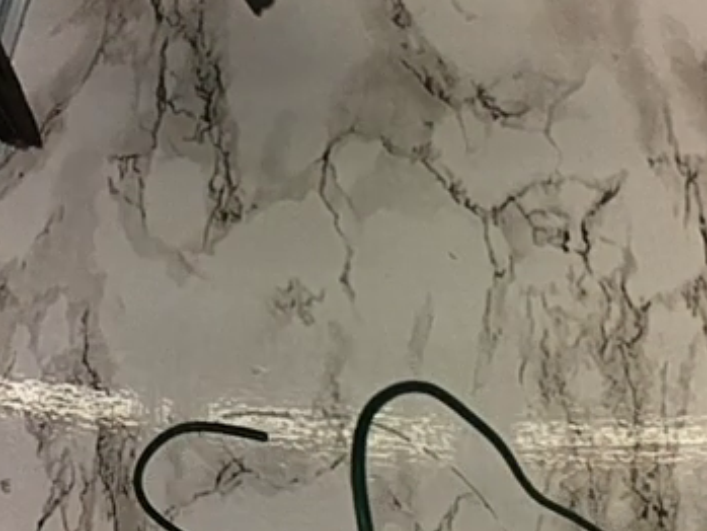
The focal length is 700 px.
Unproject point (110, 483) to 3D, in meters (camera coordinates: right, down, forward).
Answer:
(-0.085, 0.076, 0.227)

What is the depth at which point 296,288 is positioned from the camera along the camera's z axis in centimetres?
23.1

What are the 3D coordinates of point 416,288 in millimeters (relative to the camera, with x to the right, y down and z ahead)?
(20, 7, 223)

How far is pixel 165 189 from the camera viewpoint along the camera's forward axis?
249mm

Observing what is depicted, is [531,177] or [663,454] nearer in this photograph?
[663,454]

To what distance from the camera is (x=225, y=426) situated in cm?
22.4

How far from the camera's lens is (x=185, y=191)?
0.810ft

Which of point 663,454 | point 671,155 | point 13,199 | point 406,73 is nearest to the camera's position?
point 663,454

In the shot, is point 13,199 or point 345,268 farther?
point 13,199

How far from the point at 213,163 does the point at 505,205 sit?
0.341ft

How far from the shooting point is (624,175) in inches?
8.60

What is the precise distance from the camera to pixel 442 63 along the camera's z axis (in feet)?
0.786

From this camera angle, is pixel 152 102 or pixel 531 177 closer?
pixel 531 177

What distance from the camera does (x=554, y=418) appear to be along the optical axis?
0.675 ft

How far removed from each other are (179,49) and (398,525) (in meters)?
0.193

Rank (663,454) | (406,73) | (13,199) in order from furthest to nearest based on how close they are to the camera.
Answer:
1. (13,199)
2. (406,73)
3. (663,454)

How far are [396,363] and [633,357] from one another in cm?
7.5

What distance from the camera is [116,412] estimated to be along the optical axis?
0.233 metres

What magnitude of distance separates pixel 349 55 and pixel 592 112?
0.089 metres

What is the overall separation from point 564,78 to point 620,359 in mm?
98

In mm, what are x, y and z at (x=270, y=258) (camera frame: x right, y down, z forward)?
(-28, -2, 235)

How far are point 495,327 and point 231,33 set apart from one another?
0.149 m

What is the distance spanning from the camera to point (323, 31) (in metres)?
0.252
